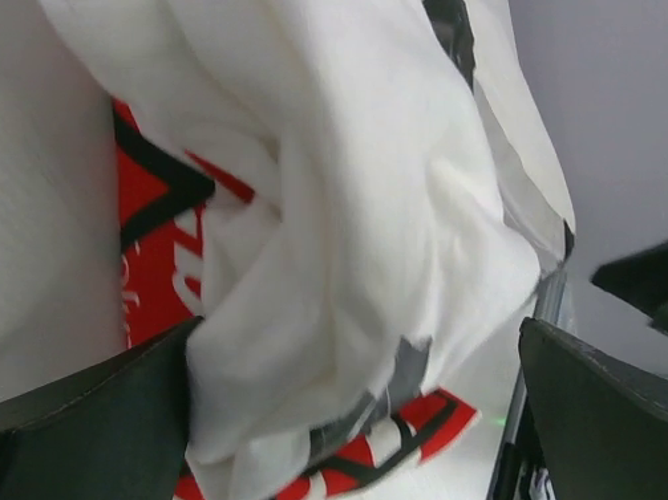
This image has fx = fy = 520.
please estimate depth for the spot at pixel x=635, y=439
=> 7.9 cm
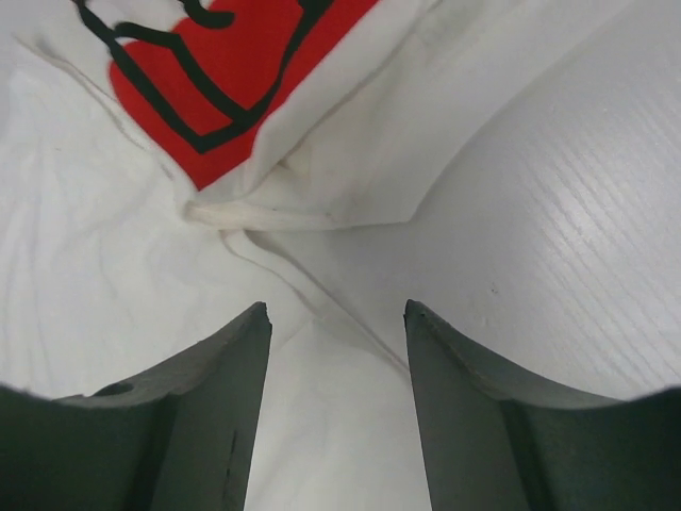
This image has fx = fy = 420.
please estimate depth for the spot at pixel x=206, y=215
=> 21.3 cm
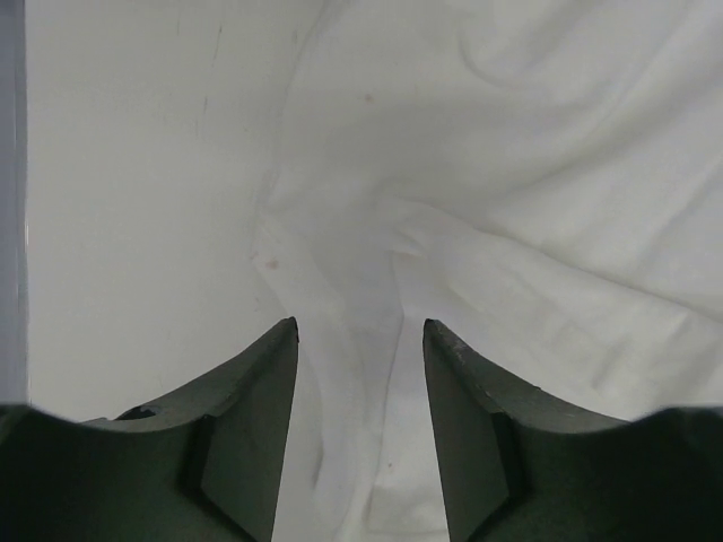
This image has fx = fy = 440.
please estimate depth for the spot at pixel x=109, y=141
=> 27.1 cm
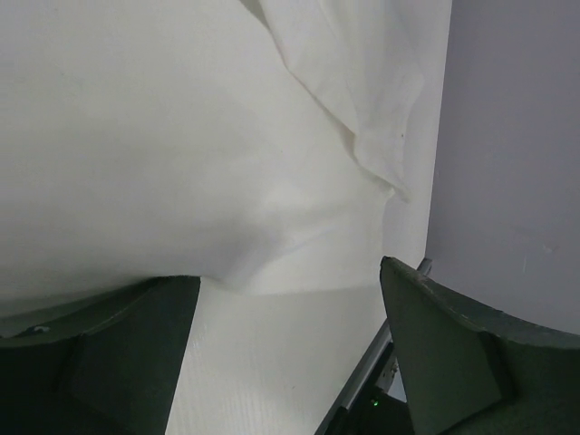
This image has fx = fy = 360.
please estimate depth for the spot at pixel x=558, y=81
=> 44.1 cm
